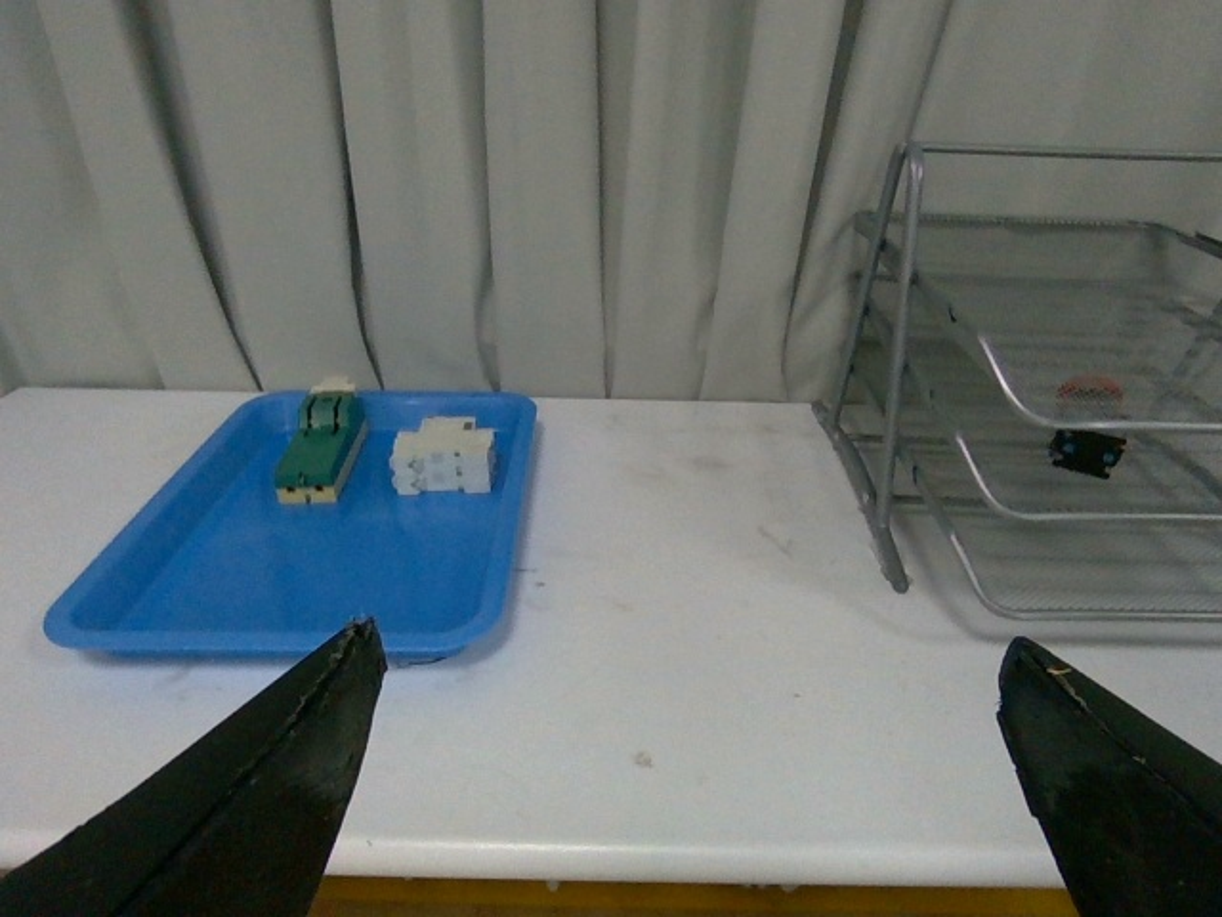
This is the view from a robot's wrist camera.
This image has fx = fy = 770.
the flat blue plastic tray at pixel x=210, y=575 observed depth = 52.6cm
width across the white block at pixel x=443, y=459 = 7.8cm
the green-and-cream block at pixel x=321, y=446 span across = 5.3cm
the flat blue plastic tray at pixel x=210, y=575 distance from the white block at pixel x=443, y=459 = 18.2cm
